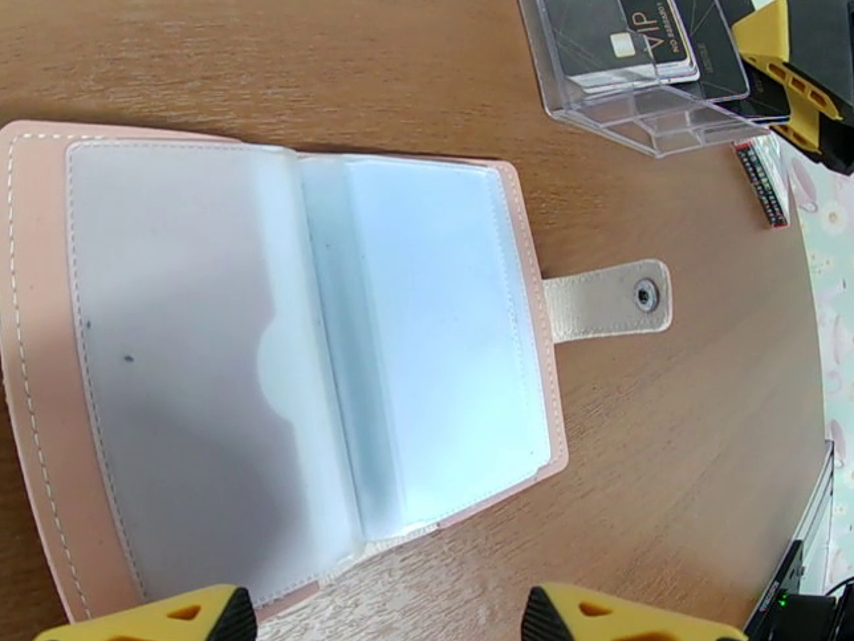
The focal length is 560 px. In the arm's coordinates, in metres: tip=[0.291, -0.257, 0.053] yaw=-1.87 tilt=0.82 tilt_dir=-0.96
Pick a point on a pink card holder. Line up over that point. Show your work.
Pink card holder: at (280, 358)
Spot straight below the gripper: (324, 559)
Gap right in the picture ≈ -0.011 m
Gap up in the picture ≈ 0.045 m
Picture right, in the arm's axes = (cos(yaw), sin(yaw)) = (cos(-1.87), sin(-1.87)) = (-0.295, -0.956)
Picture up, in the arm's axes = (-sin(yaw), cos(yaw)) = (0.956, -0.295)
Move = gap right × picture right + gap up × picture up = -0.011 × (-0.295, -0.956) + 0.045 × (0.956, -0.295) = (0.046, -0.003) m
Target = tip + move = (0.291, -0.257) + (0.046, -0.003) = (0.337, -0.260) m
Length of the move = √(0.046² + (-0.003)²) = 0.046 m
Already lined up (within 0.02 m)? 0.046 ≥ 0.02, so no
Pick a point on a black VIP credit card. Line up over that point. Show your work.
Black VIP credit card: at (765, 104)
Spot straight below the gripper: (324, 559)
Gap right in the picture ≈ 0.188 m
Gap up in the picture ≈ 0.165 m
Picture right, in the arm's axes = (cos(yaw), sin(yaw)) = (cos(-1.87), sin(-1.87)) = (-0.295, -0.956)
Picture up, in the arm's axes = (-sin(yaw), cos(yaw)) = (0.956, -0.295)
Move = gap right × picture right + gap up × picture up = 0.188 × (-0.295, -0.956) + 0.165 × (0.956, -0.295) = (0.102, -0.228) m
Target = tip + move = (0.291, -0.257) + (0.102, -0.228) = (0.393, -0.485) m
Length of the move = √(0.102² + (-0.228)²) = 0.250 m
Already lined up (within 0.02 m)? 0.250 ≥ 0.02, so no
